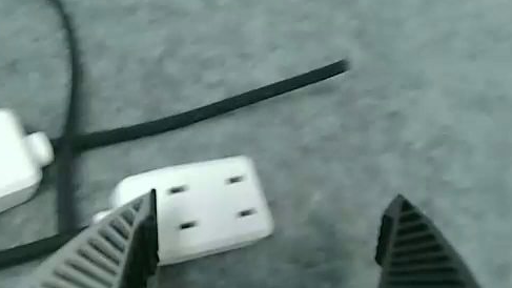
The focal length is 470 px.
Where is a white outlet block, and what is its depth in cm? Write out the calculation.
Position in the image: (212, 206)
Edge pixels: (181, 165), (203, 256)
Apparent size = √((203 - 181)² + (256 - 165)²) = 94 px
Physical size ≈ 3.1 cm
Depth = focal length × physical size / apparent size = 470 × 3.1 / 94 = 15.5 cm
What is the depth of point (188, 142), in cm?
18.9
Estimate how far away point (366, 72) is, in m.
0.245
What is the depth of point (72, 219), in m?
0.154
